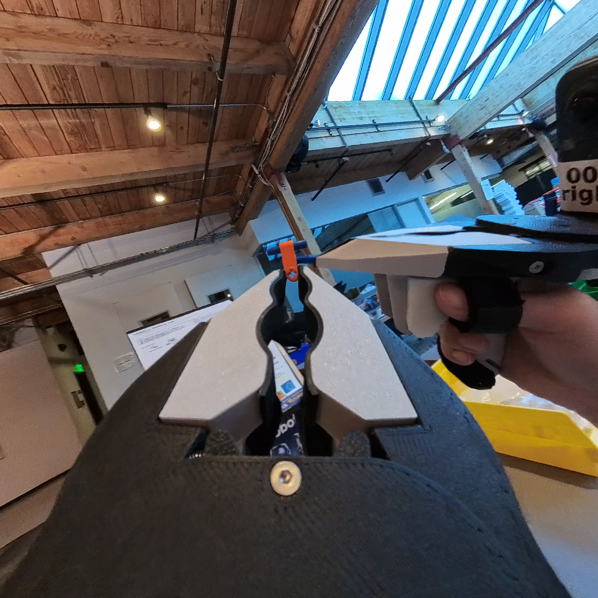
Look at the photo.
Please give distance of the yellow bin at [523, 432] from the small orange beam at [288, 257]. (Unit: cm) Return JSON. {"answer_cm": 49.6}
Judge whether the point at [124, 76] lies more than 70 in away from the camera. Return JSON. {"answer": true}
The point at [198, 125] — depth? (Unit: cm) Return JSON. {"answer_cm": 297.1}
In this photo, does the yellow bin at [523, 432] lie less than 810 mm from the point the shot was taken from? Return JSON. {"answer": true}
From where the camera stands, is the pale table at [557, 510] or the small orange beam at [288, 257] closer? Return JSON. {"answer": "small orange beam"}
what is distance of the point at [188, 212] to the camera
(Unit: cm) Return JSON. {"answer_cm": 428.2}
